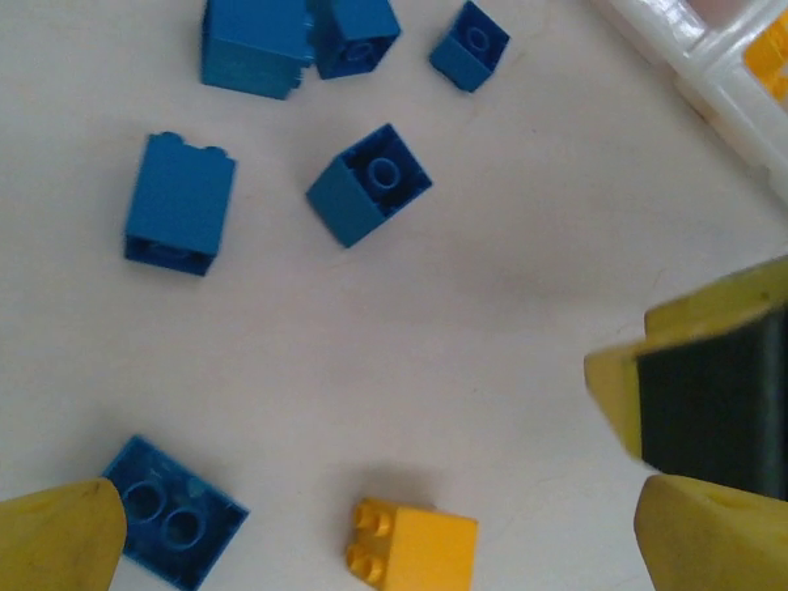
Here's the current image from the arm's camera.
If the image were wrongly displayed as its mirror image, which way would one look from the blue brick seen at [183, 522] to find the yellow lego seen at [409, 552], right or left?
left

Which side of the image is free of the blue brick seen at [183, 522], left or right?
right

